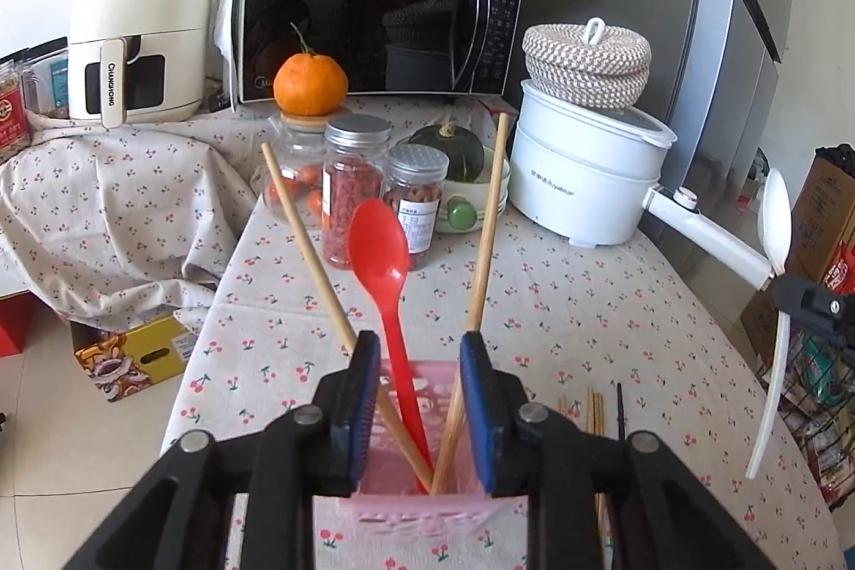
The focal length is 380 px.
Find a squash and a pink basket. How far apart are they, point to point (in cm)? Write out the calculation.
Squash: at (464, 149), depth ≈ 43.7 cm
Pink basket: at (389, 506), depth ≈ 12.2 cm
Offset in the image plane ≈ 22.8 cm
Depth offset = 43.7 - 12.2 = 31.5 cm
Distance = √(offset in the image plane² + depth offset²) = √(22.8² + 31.5²) = 38.9 cm
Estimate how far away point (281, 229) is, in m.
0.418
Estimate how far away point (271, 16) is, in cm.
38.0
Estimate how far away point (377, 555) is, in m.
0.168
